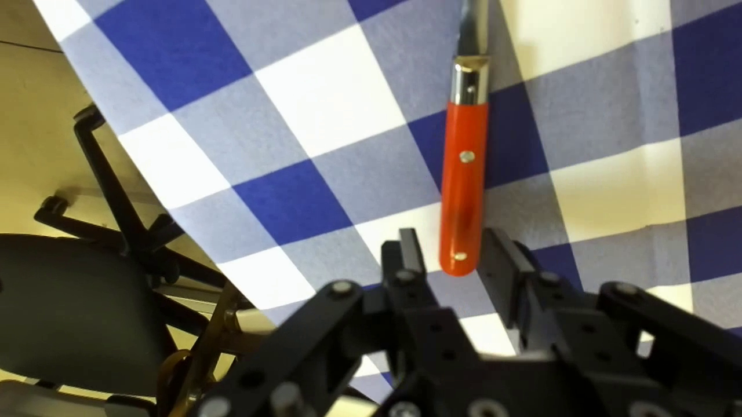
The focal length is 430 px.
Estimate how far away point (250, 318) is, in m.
0.82
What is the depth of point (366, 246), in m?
0.21
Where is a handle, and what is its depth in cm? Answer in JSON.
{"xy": [462, 189], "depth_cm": 16.4}
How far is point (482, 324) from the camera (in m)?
0.24
